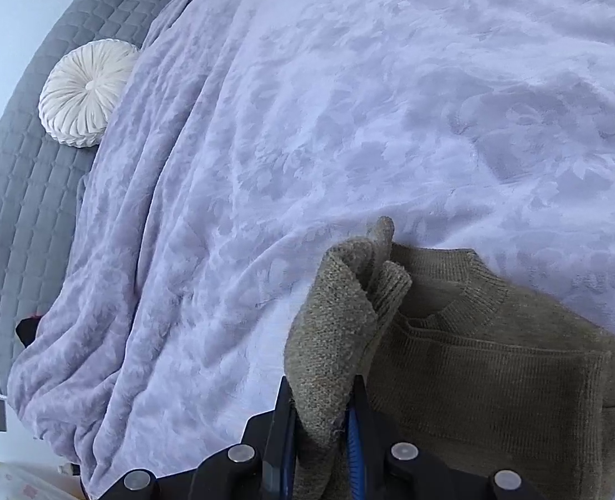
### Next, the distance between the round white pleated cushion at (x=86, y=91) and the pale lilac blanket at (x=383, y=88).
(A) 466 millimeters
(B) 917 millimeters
B

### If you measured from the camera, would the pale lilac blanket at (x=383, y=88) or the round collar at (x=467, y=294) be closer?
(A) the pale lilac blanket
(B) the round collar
B

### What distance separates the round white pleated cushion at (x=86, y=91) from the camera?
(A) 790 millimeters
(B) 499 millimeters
A

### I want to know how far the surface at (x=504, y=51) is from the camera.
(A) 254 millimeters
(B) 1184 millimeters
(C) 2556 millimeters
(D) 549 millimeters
A

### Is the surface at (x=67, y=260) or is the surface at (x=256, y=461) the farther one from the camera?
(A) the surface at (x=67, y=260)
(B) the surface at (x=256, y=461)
A

